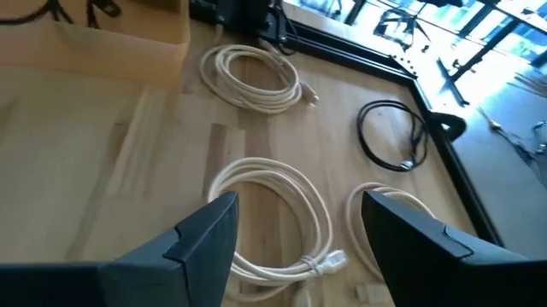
**Question:** gripper has to go right for the black coil at pixel column 395, row 136? (Y/N)
**Answer:** Y

**Question:** In the hand cam, gripper up or down to aim squarely at the orange tray at pixel column 112, row 38?
**Answer:** up

**Question:** The orange tray at pixel column 112, row 38 sideways from the fingers: how far? Give it in mm. Count right as positive.
**Answer:** -189

